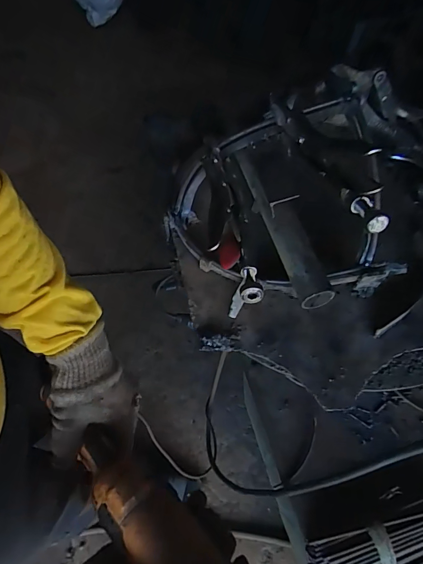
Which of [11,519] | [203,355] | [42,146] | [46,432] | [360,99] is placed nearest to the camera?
[360,99]

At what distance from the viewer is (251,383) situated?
662 mm

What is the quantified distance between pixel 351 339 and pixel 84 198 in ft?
4.961

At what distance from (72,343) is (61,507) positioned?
0.312 metres

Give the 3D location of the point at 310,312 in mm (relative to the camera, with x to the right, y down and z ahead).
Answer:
(99, 31, 368)

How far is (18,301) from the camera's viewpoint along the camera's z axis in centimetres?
33.2

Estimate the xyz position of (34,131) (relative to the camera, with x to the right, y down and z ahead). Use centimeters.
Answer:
(-87.5, -74.6, 182.0)

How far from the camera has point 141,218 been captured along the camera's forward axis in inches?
62.48

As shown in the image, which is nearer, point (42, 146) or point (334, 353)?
point (334, 353)

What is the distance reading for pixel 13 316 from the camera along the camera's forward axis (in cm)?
33.5

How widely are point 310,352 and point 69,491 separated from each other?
423mm

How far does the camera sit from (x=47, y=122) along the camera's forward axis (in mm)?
1836

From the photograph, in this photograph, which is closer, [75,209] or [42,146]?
[75,209]

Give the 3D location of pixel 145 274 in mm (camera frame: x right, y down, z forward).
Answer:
(-240, -28, 1330)

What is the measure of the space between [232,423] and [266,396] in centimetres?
54.4

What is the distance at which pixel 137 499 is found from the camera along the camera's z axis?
0.328m

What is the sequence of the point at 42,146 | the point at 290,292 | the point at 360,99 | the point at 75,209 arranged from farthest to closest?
the point at 42,146, the point at 75,209, the point at 290,292, the point at 360,99

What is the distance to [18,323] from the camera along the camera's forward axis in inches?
13.34

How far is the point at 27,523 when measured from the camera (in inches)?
19.51

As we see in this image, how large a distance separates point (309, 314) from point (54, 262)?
255 mm

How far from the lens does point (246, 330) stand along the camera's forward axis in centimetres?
36.2

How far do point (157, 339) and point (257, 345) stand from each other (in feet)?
3.017

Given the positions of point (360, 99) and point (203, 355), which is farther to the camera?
point (203, 355)
